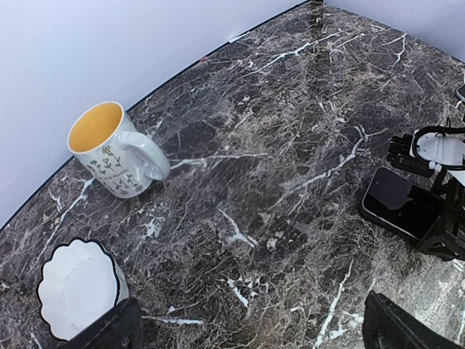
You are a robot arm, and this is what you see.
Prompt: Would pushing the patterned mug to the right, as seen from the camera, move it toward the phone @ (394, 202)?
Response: yes

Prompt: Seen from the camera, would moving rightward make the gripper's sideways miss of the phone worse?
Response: no

